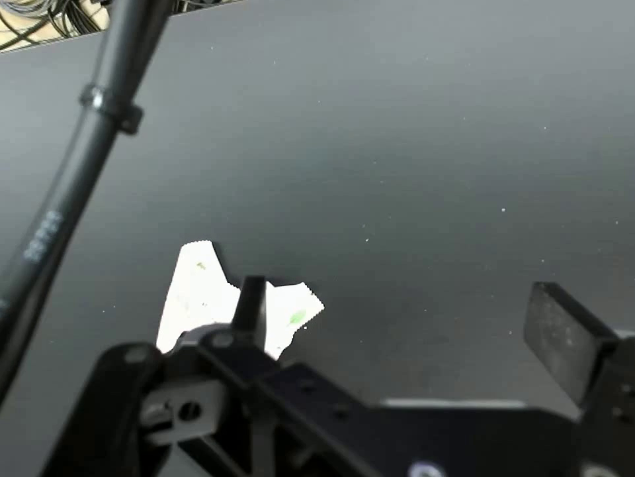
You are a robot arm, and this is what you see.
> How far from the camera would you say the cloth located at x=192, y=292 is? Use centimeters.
approximately 43.9cm
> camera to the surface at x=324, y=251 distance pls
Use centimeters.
approximately 43.6cm
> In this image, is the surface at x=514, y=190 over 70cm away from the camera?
no
